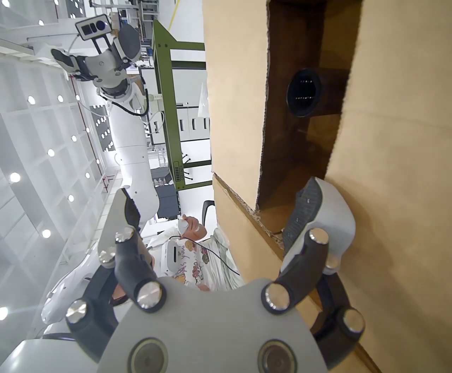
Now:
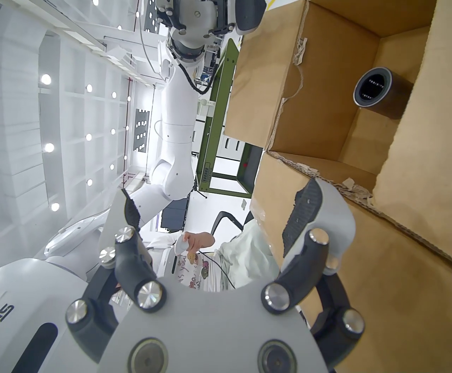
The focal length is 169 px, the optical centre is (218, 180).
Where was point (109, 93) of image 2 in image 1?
[54, 98]
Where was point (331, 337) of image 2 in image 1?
on the gripper
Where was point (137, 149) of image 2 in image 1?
[107, 148]
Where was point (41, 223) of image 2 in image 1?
[40, 252]
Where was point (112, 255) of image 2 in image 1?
on the gripper
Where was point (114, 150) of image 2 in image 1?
[83, 157]
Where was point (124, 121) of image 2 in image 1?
[82, 123]
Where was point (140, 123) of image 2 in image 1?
[100, 121]
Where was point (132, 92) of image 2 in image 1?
[78, 89]
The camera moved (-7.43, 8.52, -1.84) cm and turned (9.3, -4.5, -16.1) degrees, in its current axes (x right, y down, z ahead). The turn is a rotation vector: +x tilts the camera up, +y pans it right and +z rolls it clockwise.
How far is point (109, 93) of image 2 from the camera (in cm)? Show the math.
In image 1: (54, 98)
Lens distortion: too large to triangulate
Depth by eye ≈ 540.1 cm
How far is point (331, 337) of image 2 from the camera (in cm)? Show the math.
In image 1: it moves with the camera, so can't triangulate
Depth by eye ≈ 5.5 cm
